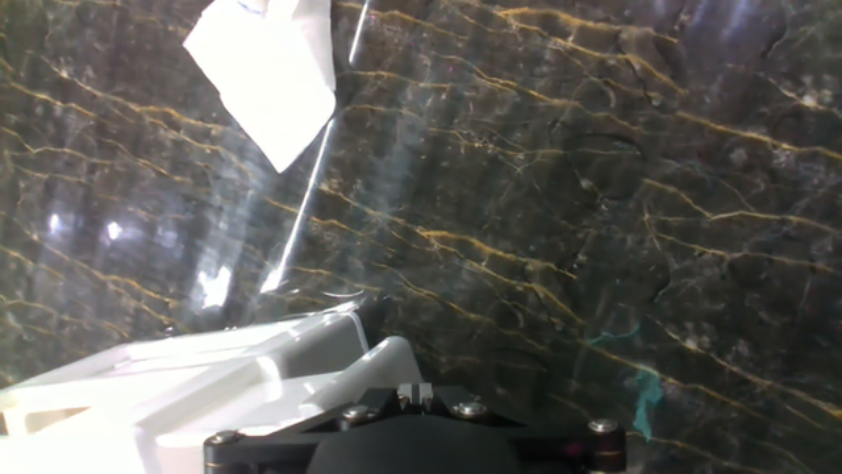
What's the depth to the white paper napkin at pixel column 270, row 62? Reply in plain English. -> 0.405 m from the camera.
